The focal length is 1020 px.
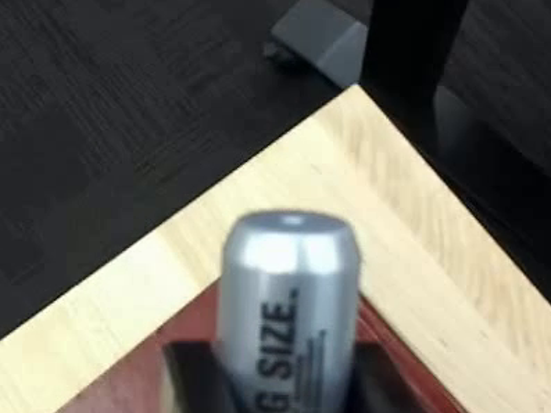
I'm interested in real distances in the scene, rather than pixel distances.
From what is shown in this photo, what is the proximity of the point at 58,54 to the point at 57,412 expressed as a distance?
1110 mm

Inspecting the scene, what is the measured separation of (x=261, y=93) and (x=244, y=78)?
0.032m

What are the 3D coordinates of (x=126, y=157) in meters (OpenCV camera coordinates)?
(-0.203, -0.068, 1.386)

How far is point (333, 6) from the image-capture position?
1.384 m

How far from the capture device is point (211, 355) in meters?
0.161

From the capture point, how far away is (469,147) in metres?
1.346

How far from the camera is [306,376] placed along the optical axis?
0.155 m

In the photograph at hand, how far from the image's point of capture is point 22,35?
144.0 centimetres

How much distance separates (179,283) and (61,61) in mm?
1052

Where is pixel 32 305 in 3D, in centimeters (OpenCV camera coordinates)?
(-32.2, 13.0, 132.0)

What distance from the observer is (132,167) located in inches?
54.39

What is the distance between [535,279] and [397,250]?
3.085 ft

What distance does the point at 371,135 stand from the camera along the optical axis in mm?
458

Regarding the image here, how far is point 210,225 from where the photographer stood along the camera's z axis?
44.5cm

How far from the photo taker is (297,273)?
15.5cm

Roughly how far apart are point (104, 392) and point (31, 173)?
1030 millimetres

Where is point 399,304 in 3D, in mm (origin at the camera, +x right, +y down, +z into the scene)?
(49, 41, 434)
